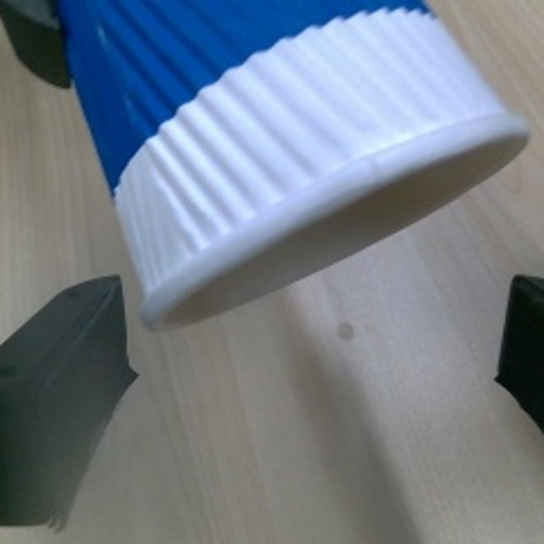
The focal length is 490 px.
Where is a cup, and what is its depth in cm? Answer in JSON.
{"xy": [298, 119], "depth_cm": 6.0}
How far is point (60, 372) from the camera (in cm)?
6.4
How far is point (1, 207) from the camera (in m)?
0.217
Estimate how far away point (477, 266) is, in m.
0.184
